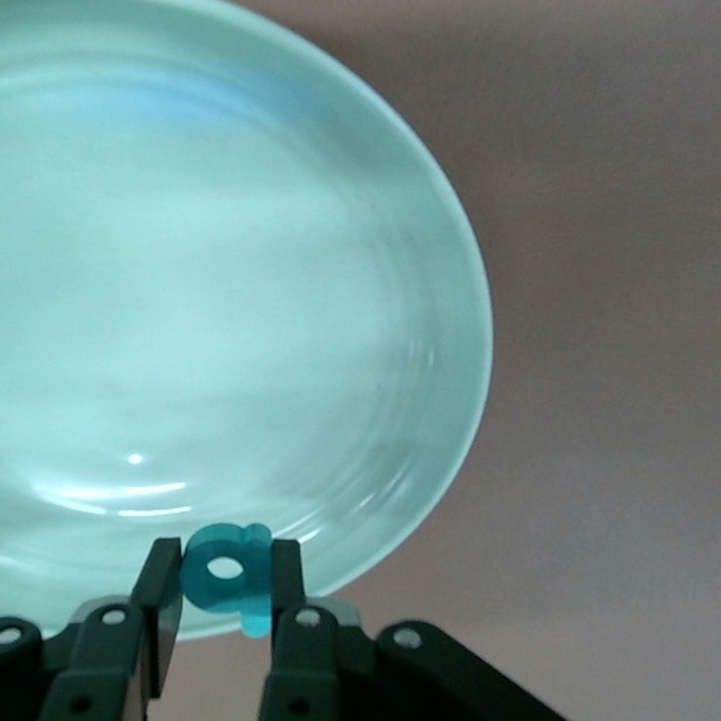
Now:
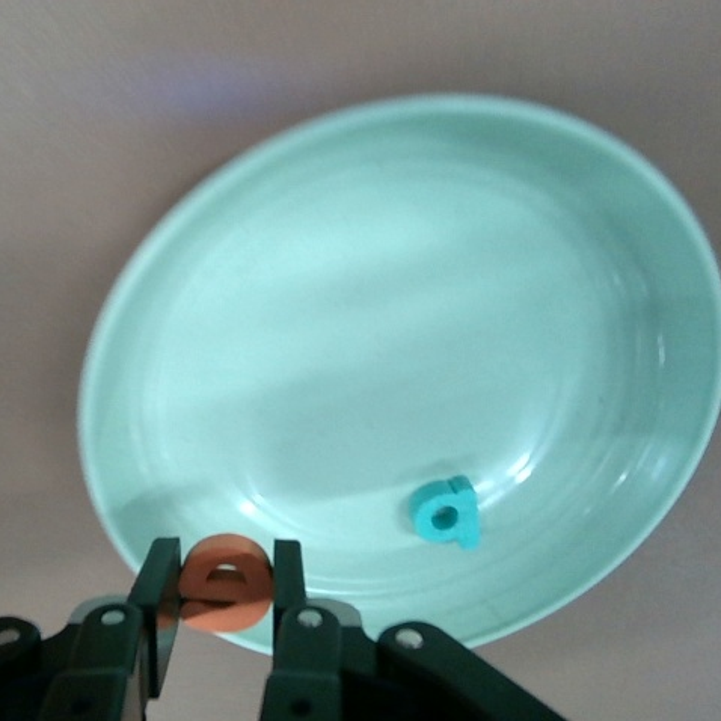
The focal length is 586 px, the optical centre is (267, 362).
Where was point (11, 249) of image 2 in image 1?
out of view
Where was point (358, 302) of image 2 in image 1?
[79, 237]
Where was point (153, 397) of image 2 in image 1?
out of view
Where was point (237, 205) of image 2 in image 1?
out of view
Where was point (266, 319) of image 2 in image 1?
out of view
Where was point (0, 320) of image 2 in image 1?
out of view
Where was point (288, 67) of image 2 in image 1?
out of view
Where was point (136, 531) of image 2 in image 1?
out of view
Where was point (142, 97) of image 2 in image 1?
out of view
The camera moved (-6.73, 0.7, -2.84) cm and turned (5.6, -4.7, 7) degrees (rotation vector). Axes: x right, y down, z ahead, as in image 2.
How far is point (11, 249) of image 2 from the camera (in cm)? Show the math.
In image 1: out of view, so can't triangulate
Estimated depth ~ 17.5 cm
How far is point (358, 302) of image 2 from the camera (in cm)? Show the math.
In image 1: (79, 237)
Lens distortion: small
With the camera's turn undone = (79, 237) rotated by (-5.6, 4.7, -7) degrees = (123, 318)
Shift in x = 123 - 358 = -235 px
Pixels from centre = 123 - 267 = -144 px
Depth = (focal length * move right - pixels from centre * move ahead) / shift = (586 * (-6.73) - (-144) * (-2.84)) / (-235) = (-3943.78 - 408.96) / (-235) = -4352.74 / (-235) = 18.5 cm
